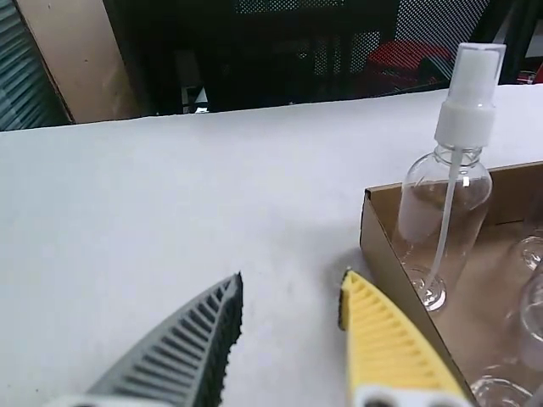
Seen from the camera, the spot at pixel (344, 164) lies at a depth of 37.1 cm.
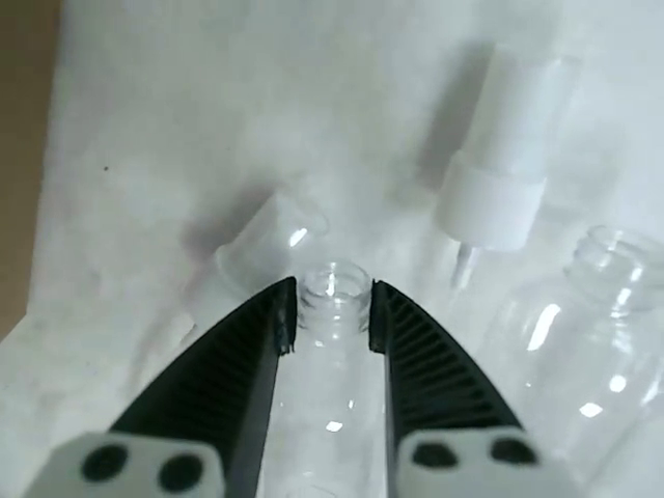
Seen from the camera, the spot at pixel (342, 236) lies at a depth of 13.6 cm.
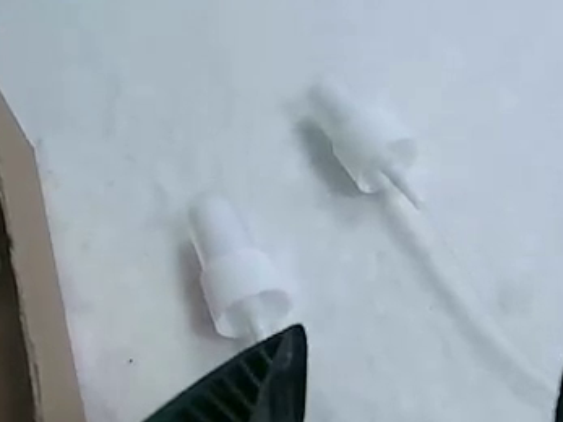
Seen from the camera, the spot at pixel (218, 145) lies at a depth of 27.4 cm.
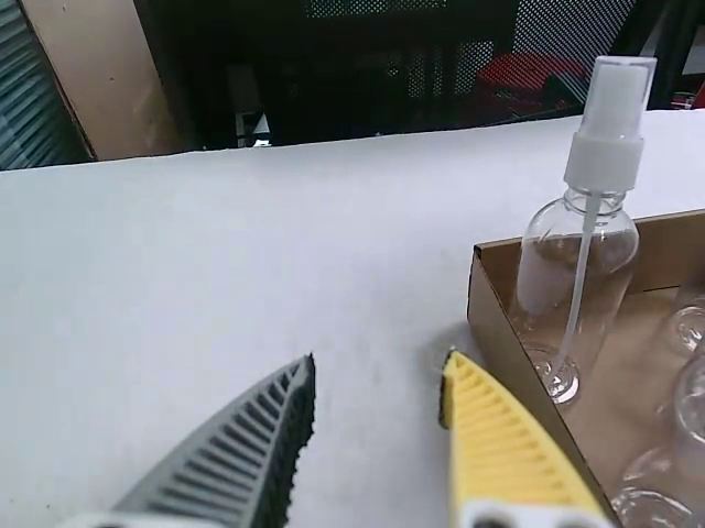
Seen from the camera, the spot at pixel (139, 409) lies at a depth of 25.8 cm.
